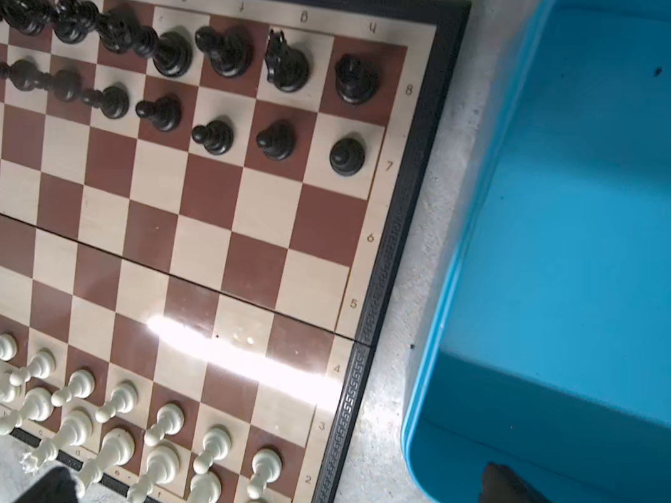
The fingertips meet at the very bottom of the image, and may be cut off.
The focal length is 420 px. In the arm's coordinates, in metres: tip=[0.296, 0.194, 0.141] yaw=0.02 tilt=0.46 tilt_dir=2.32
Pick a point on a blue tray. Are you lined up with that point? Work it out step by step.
Blue tray: at (638, 359)
Spot straight below the gripper: (348, 328)
Error right in the picture: about 0.122 m
Error up in the picture: about -0.006 m
Picture right, in the arm's axes = (cos(yaw), sin(yaw)) = (cos(0.02), sin(0.02)) = (1.000, 0.020)
Picture up, in the arm's axes = (-sin(yaw), cos(yaw)) = (-0.020, 1.000)
Move = error right * picture right + error up * picture up = 0.122 * (1.000, 0.020) + (-0.006) * (-0.020, 1.000) = (0.122, -0.004) m
Goal = tip + move = (0.296, 0.194) + (0.122, -0.004) = (0.418, 0.190) m
Length of the move = sqrt(0.122^2 + (-0.004)^2) = 0.122 m
Lined up (within 0.02 m)? 0.122 >= 0.02, so no
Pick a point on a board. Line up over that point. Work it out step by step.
Board: at (194, 273)
Spot straight below the gripper: (348, 328)
Error right in the picture: about -0.082 m
Error up in the picture: about 0.020 m
Picture right, in the arm's axes = (cos(yaw), sin(yaw)) = (cos(0.02), sin(0.02)) = (1.000, 0.020)
Picture up, in the arm's axes = (-sin(yaw), cos(yaw)) = (-0.020, 1.000)
Move = error right * picture right + error up * picture up = -0.082 * (1.000, 0.020) + 0.020 * (-0.020, 1.000) = (-0.082, 0.018) m
Goal = tip + move = (0.296, 0.194) + (-0.082, 0.018) = (0.214, 0.212) m
Length of the move = sqrt((-0.082)^2 + 0.018^2) = 0.084 m
Lined up already (within 0.02 m)? 0.084 >= 0.02, so no
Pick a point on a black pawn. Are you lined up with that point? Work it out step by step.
Black pawn: at (161, 111)
Spot straight below the gripper: (348, 328)
Error right in the picture: about -0.089 m
Error up in the picture: about 0.097 m
Picture right, in the arm's axes = (cos(yaw), sin(yaw)) = (cos(0.02), sin(0.02)) = (1.000, 0.020)
Picture up, in the arm's axes = (-sin(yaw), cos(yaw)) = (-0.020, 1.000)
Move = error right * picture right + error up * picture up = -0.089 * (1.000, 0.020) + 0.097 * (-0.020, 1.000) = (-0.091, 0.095) m
Goal = tip + move = (0.296, 0.194) + (-0.091, 0.095) = (0.205, 0.289) m
Length of the move = sqrt((-0.091)^2 + 0.095^2) = 0.132 m
Lined up (within 0.02 m)? 0.132 >= 0.02, so no
